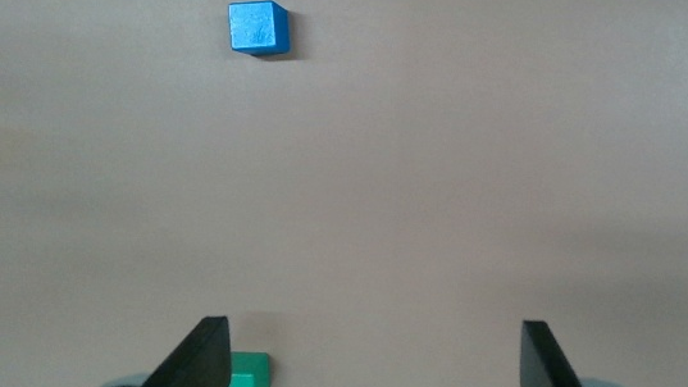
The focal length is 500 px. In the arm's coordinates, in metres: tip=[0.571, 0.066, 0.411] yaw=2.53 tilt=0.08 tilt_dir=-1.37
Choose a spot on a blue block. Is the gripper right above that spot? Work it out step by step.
Blue block: at (258, 22)
Going straight down, the gripper lands at: (420, 181)
Offset right in the picture ≈ -0.168 m
Offset up in the picture ≈ 0.175 m
Picture right, in the arm's axes = (cos(yaw), sin(yaw)) = (cos(2.53), sin(2.53)) = (-0.819, 0.574)
Picture up, in the arm's axes = (-sin(yaw), cos(yaw)) = (-0.574, -0.819)
Move = offset right · picture right + offset up · picture up = -0.168 · (-0.819, 0.574) + 0.175 · (-0.574, -0.819) = (0.037, -0.240) m
Target = tip + move = (0.571, 0.066) + (0.037, -0.240) = (0.608, -0.174) m
Distance to move = √(0.037² + (-0.240)²) = 0.243 m
Lined up (within 0.02 m)? 0.243 ≥ 0.02, so no
